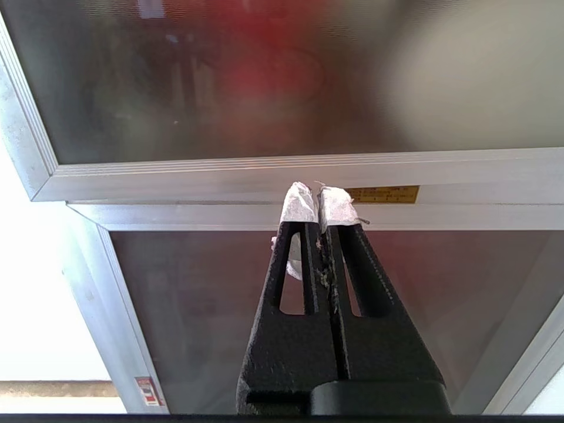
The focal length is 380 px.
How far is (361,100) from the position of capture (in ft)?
1.053

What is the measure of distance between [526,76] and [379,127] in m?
0.126

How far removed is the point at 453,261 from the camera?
41.5 centimetres

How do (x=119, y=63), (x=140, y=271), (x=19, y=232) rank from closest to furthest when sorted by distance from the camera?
(x=119, y=63)
(x=140, y=271)
(x=19, y=232)

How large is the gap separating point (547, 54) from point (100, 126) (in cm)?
38.0

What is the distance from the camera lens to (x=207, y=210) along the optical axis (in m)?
0.355

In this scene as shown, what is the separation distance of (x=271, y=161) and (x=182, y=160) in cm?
8.1

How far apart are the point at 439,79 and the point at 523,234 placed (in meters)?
0.203

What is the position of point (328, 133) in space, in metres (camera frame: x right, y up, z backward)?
(0.042, 0.070, -0.337)

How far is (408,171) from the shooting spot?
0.340 m

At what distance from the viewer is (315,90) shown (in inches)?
12.47

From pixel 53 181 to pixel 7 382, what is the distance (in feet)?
2.992

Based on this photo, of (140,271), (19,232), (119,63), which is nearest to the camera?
(119,63)

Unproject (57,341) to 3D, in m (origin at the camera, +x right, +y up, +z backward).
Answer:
(-0.517, -0.300, -0.863)

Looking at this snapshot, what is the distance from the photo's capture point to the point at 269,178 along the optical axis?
340mm

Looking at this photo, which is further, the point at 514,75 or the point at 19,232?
the point at 19,232

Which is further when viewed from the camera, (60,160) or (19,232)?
(19,232)

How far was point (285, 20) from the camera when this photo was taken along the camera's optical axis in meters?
0.284

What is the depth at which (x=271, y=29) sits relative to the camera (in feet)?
0.942

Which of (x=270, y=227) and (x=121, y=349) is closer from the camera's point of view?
(x=270, y=227)

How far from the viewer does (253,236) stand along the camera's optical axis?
1.271ft

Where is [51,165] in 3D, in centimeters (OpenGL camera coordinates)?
(-21.0, 4.2, -34.4)

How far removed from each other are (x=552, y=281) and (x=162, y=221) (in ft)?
1.491
